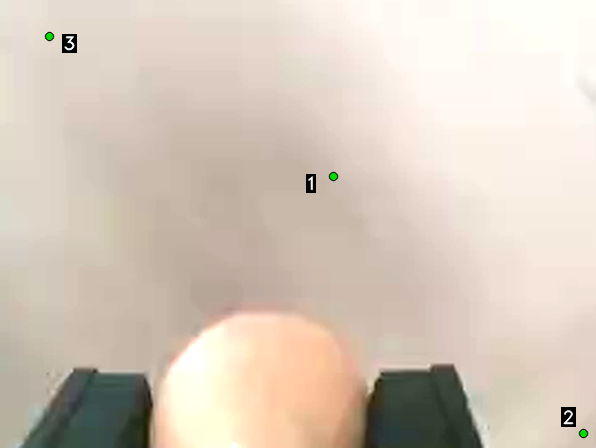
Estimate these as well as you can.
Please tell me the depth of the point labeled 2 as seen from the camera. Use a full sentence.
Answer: From where the picture was taken, the point labeled 2 is about 36.8 cm away.
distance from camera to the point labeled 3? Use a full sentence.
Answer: The scene depth at the point labeled 3 is 33.6 cm.
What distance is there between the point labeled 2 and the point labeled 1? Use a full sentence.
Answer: The vector from the point labeled 2 to the point labeled 1 has a length of 15.3 cm.
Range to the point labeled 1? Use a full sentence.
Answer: Looking through the camera, the point labeled 1 is about 34.4 cm away.
